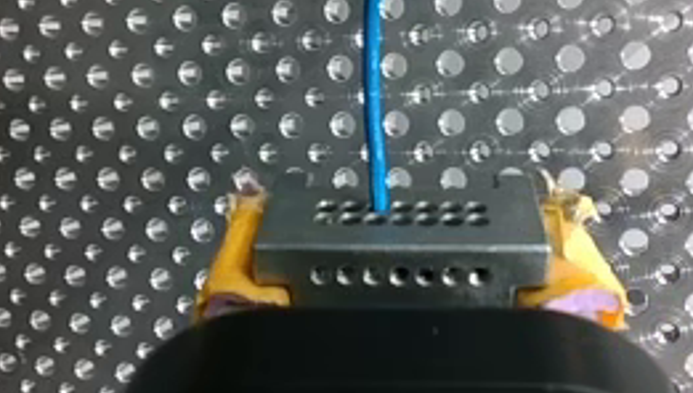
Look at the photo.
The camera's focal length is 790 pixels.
Seen from the camera, which is farther off, the grey connector located at x=396, y=229 or the surface at x=500, y=391?
grey connector located at x=396, y=229

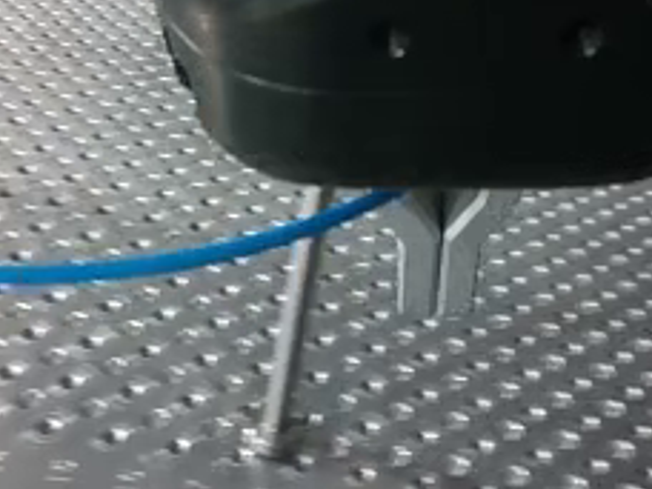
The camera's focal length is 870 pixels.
Seen from the camera, which is farther off, the surface at x=235, y=350 or the surface at x=596, y=295?
surface at x=596, y=295

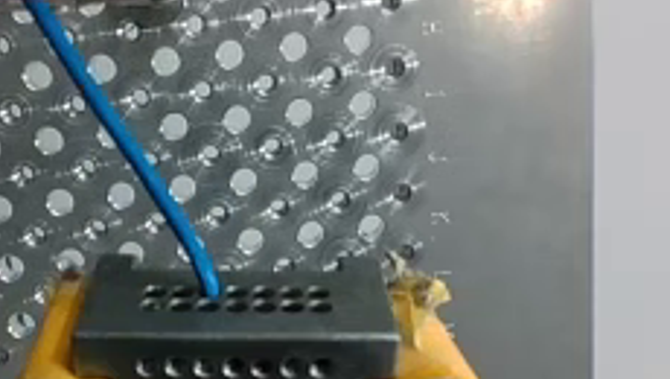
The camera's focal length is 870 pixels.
Seen from the camera, which is farther off, the connector located at x=225, y=327 or the surface at x=278, y=193?
surface at x=278, y=193

